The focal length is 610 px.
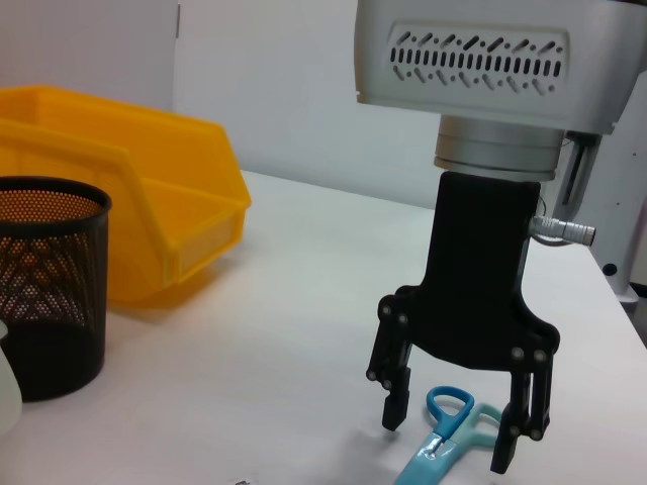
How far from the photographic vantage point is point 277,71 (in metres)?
0.84

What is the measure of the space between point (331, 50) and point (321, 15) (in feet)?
0.14

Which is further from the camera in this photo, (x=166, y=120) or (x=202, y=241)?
(x=166, y=120)

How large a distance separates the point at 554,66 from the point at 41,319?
0.902 ft

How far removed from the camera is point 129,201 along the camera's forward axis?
0.41 meters

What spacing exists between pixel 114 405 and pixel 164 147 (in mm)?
254

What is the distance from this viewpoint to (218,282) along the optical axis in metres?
0.52

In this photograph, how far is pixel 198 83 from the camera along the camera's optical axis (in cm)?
87.6

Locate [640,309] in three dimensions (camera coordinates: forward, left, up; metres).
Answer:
(2.159, -1.124, -0.224)

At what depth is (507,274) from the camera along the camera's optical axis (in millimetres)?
273

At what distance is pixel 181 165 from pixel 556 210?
5.781 ft

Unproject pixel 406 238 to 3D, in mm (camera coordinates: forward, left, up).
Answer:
(702, -103, 7)

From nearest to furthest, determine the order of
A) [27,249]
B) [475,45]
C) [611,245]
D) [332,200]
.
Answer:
[475,45] < [27,249] < [332,200] < [611,245]

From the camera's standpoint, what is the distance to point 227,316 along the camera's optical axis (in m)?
0.47

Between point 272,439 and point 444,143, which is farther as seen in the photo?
point 272,439

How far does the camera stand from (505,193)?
26.1 cm

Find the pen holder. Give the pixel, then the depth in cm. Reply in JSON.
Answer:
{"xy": [44, 304], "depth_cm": 32.7}

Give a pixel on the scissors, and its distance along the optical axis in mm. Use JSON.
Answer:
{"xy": [446, 445], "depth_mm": 356}

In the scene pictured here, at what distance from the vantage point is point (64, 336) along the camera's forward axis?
0.34 metres
